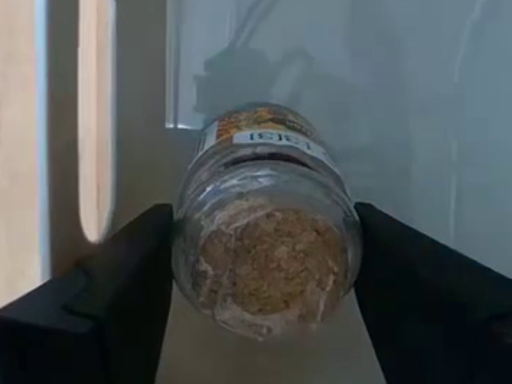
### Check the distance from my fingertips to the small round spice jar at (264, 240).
2.4 cm

